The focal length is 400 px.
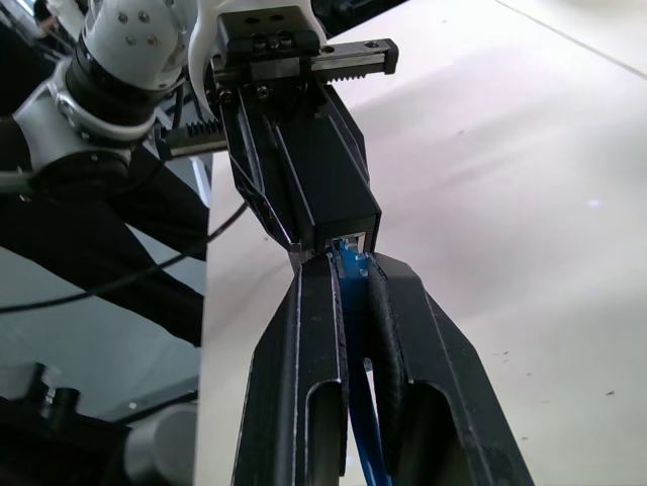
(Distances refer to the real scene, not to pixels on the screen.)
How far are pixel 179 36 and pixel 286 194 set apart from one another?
14.0 cm

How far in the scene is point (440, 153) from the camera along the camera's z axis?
31.8 cm

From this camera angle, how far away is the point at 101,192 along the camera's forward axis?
0.28 metres

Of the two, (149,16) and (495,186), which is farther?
(495,186)

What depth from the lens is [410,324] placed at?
0.220ft

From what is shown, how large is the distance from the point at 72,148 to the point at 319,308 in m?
0.24

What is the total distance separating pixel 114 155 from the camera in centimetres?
26.0

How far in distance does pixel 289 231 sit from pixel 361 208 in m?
0.02

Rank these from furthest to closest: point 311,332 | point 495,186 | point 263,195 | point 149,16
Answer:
point 495,186, point 149,16, point 263,195, point 311,332

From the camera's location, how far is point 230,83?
0.14 m

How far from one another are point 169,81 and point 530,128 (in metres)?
0.25

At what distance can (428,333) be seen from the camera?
0.07 metres

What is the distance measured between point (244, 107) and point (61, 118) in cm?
17.4

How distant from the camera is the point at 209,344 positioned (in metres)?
0.29

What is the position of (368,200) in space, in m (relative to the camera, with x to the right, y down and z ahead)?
(0.014, -0.011, 0.108)

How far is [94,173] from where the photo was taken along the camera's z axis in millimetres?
259

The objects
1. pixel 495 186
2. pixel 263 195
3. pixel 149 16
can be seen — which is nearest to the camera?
pixel 263 195

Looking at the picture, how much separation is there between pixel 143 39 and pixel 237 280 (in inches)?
6.95

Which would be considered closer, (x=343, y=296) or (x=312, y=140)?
(x=343, y=296)

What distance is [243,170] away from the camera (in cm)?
12.1

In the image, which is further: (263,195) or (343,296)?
(263,195)

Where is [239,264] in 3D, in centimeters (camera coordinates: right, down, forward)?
(-6.4, 1.8, 32.4)

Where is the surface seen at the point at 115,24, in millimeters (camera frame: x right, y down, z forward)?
(-100, -108, 195)
